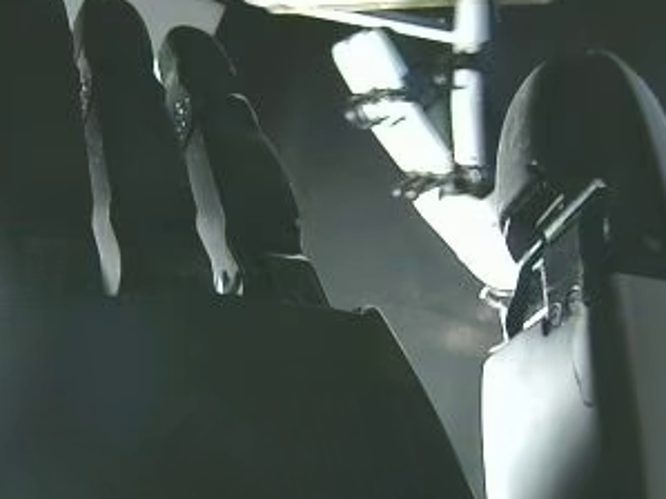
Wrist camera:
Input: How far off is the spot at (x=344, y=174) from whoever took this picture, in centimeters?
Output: 98.4 cm
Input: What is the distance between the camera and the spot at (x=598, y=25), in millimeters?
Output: 976 mm
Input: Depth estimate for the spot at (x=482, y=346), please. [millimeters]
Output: 978 mm
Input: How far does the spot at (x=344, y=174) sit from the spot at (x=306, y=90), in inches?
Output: 4.8 in
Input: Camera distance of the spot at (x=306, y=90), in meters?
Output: 0.985 m
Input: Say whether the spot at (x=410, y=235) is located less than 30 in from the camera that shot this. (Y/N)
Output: N
